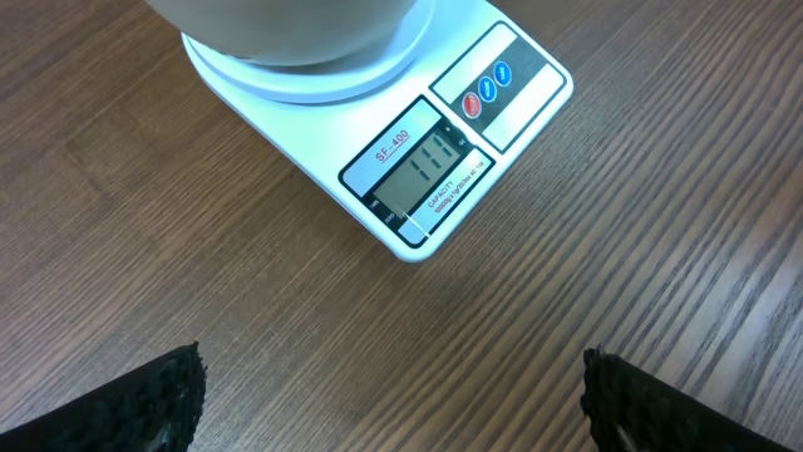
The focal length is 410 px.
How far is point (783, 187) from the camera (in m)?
0.25
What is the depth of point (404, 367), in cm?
20.4
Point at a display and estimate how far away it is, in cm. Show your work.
Pixel: (430, 161)
Endpoints: (404, 160), (432, 186)
Size in the image = √((432 - 404)² + (186 - 160)²) = 38 px
Real size ≈ 2.0 cm
Depth = focal length × real size / size in the image = 410 × 2.0 / 38 = 21.6 cm
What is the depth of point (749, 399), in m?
0.21
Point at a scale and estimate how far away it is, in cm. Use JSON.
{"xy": [405, 121], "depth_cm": 21.8}
